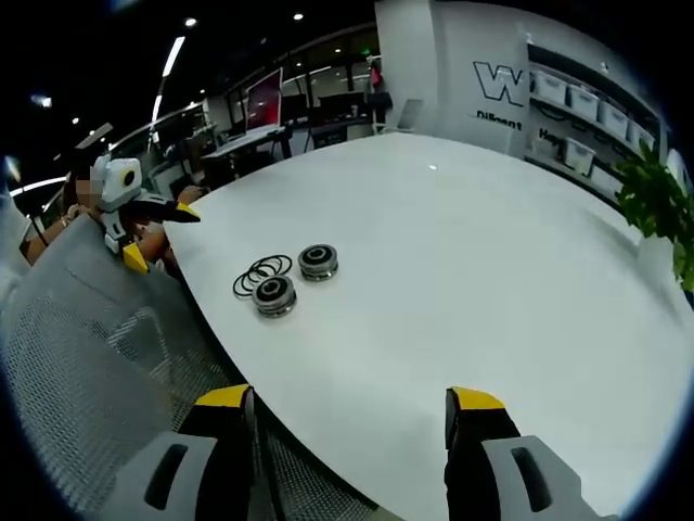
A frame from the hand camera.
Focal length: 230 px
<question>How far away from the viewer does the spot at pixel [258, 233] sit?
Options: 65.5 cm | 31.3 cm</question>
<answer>31.3 cm</answer>
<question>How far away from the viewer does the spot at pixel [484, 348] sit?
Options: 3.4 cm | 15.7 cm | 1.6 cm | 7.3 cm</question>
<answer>15.7 cm</answer>
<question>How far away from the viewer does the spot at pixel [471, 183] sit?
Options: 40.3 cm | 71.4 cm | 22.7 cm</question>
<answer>40.3 cm</answer>
